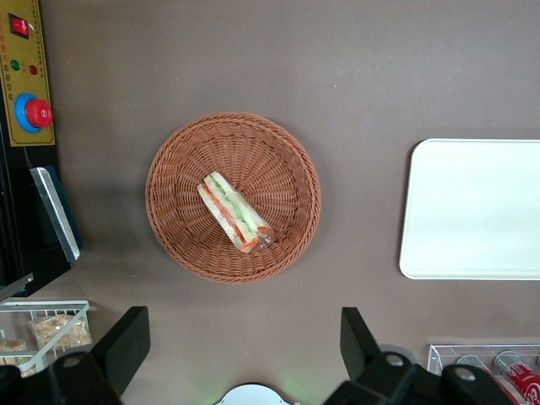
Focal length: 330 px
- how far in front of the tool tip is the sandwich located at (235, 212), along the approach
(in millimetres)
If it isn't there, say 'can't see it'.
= 348
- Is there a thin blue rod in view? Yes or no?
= No.
